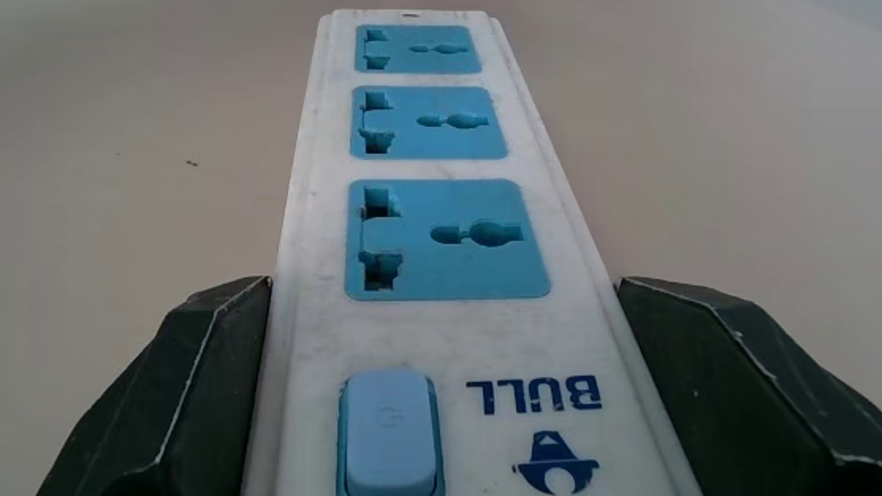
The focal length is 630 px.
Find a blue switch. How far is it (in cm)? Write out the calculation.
Location: (390, 444)
Edge pixels: (340, 443), (438, 439)
Size in the image = √((438 − 340)² + (443 − 439)²) = 98 px
Physical size ≈ 1.2 cm
Distance = focal length × physical size / size in the image = 630 × 1.2 / 98 = 7.7 cm
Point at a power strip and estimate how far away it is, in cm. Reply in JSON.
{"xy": [439, 270], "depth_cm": 9.9}
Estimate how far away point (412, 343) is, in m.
0.09
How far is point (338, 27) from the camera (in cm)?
17.1
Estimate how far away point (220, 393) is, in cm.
7.2
